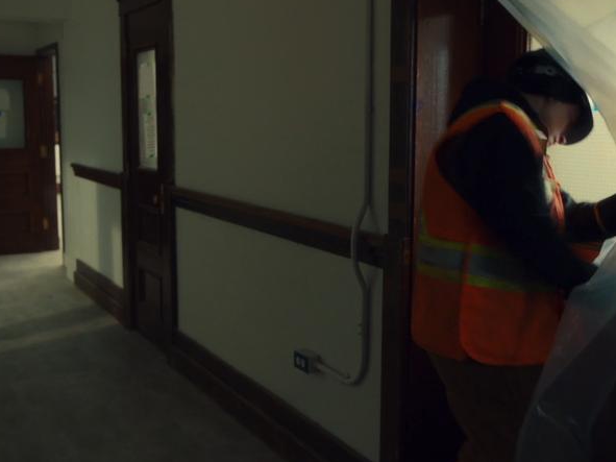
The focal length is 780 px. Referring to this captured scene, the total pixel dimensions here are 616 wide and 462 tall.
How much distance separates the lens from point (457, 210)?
68.0 inches

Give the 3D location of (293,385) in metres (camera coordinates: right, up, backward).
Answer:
(-0.05, -0.57, -2.89)

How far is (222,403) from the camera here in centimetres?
339

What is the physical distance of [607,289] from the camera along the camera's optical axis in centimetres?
150

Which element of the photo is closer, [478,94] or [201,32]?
[478,94]

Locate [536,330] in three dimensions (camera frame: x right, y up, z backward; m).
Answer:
(0.50, -0.22, -1.69)

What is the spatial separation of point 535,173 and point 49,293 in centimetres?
470

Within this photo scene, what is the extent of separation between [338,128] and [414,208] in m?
0.48

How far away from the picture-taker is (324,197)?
259cm

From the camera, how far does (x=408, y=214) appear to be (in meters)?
2.13

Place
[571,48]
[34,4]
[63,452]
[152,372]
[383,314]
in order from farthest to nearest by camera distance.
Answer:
1. [34,4]
2. [152,372]
3. [63,452]
4. [383,314]
5. [571,48]

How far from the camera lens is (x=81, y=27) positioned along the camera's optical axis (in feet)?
17.9

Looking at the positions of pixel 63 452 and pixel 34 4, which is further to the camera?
pixel 34 4

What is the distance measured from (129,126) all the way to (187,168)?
93 cm

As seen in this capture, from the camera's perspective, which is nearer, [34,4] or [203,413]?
[203,413]

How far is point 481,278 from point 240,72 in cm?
174

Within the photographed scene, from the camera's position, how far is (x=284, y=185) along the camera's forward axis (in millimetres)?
2842

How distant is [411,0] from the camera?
2.04 m

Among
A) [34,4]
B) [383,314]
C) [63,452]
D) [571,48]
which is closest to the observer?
[571,48]

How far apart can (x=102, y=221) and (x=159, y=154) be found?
1378 millimetres

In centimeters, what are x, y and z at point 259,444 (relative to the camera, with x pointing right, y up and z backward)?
(-19, -82, -302)

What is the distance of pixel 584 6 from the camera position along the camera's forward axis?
1436mm

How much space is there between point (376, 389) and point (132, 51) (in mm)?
2804
